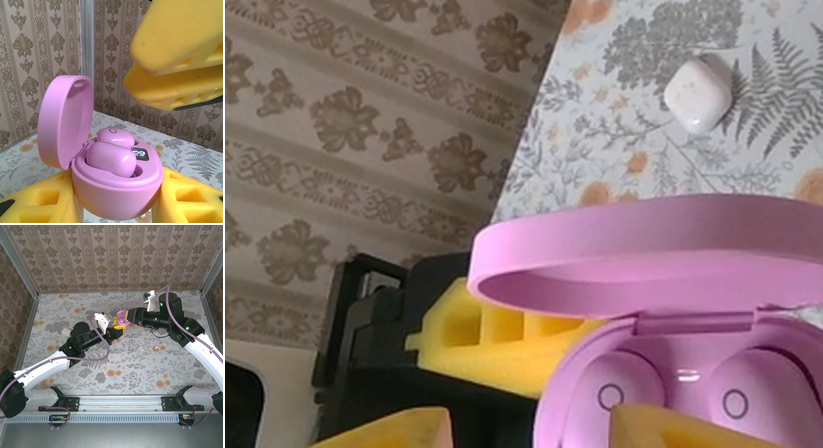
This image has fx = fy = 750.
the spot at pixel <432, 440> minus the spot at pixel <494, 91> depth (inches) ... -29.1
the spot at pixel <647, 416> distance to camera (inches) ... 3.5
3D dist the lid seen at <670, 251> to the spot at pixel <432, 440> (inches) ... 1.5
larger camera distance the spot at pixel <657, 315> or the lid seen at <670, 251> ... spot at pixel <657, 315>
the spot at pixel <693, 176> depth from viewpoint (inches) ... 22.4
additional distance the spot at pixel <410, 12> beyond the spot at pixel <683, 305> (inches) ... 24.4
